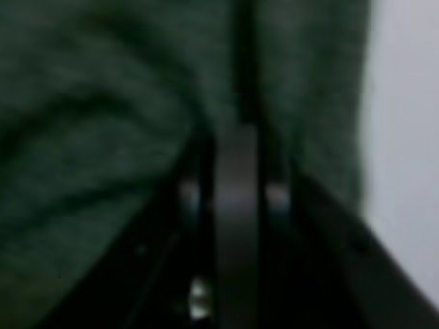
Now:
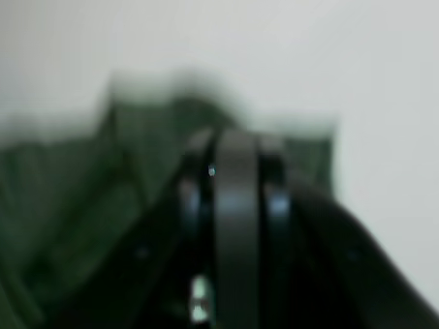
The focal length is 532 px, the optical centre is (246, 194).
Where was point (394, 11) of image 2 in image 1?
out of view
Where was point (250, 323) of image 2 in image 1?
on the gripper
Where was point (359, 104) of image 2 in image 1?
out of view
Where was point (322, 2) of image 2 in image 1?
out of view
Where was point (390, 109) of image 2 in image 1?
out of view
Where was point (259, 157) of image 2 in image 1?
on the gripper
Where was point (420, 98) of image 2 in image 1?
out of view
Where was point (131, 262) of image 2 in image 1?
on the gripper
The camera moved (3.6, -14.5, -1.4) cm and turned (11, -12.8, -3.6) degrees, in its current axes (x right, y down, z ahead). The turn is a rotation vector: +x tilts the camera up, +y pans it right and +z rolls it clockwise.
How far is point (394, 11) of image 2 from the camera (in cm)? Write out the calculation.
In image 1: out of view, so can't triangulate
Estimated depth ≈ 16.8 cm
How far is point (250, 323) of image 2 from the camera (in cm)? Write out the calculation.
In image 1: it moves with the camera, so can't triangulate
Estimated depth ≈ 9.5 cm
